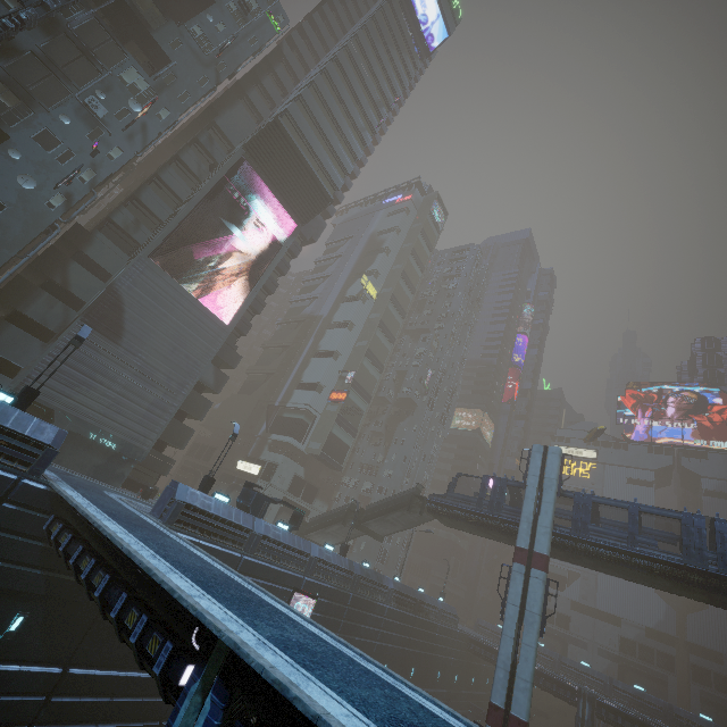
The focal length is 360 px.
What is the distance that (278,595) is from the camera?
23734 millimetres

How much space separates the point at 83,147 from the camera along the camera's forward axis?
26250 mm

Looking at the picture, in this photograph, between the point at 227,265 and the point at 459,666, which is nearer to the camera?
the point at 459,666

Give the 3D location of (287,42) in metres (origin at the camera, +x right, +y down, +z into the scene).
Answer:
(-9.13, -38.79, 43.94)

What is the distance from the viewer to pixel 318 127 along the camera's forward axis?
126ft

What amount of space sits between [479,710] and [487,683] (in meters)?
7.30

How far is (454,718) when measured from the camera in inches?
303

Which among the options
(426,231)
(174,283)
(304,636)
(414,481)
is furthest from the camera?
(426,231)

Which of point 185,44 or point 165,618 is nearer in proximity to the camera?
point 165,618

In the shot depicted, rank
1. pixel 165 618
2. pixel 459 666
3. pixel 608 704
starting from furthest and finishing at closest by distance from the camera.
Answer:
pixel 459 666 > pixel 608 704 > pixel 165 618

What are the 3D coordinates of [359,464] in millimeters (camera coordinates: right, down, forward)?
(-736, 18599, 67250)

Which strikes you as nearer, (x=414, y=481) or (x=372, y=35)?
(x=372, y=35)

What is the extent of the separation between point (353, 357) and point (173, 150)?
35442 millimetres

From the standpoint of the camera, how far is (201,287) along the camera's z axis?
51.2 meters

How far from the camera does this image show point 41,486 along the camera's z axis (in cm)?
1477

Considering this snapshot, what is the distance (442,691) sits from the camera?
41000 millimetres

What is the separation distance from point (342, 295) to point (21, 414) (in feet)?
175

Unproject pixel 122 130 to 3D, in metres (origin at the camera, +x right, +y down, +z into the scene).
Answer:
(-18.67, -18.05, 28.11)

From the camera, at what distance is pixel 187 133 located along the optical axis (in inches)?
1547

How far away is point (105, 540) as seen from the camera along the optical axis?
11.2 m

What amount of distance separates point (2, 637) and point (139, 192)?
30.2m

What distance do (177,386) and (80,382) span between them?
649cm

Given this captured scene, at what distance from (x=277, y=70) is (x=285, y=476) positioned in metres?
49.1
